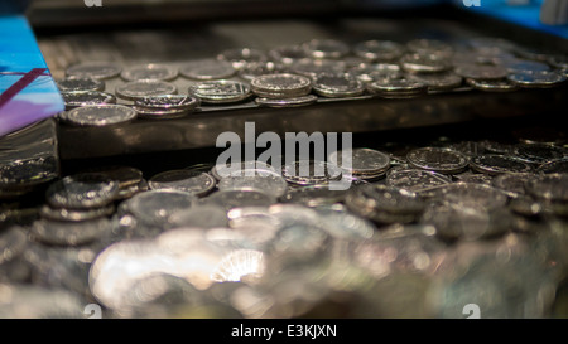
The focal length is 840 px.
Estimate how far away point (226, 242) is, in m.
0.24
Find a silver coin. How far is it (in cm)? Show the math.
Location: (70, 231)
Edge pixels: (30, 233), (111, 228)
Apparent size = √((111 − 30)² + (233 − 228)²) = 81 px
Actual size ≈ 2.3 cm
Distance from the camera = focal length × actual size ÷ apparent size = 840 × 2.3 ÷ 81 = 23.9 cm
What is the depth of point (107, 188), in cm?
26.1
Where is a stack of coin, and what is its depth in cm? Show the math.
Location: (165, 106)
Edge pixels: (134, 108), (200, 102)
Apparent size = √((200 − 134)² + (108 − 102)²) = 66 px
Actual size ≈ 2.2 cm
Distance from the camera = focal length × actual size ÷ apparent size = 840 × 2.2 ÷ 66 = 28.0 cm
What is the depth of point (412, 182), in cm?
27.9
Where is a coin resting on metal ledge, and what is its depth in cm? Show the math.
Location: (99, 115)
Edge pixels: (59, 117), (135, 114)
Apparent size = √((135 − 59)² + (117 − 114)²) = 76 px
Actual size ≈ 2.5 cm
Distance from the camera = focal length × actual size ÷ apparent size = 840 × 2.5 ÷ 76 = 27.6 cm
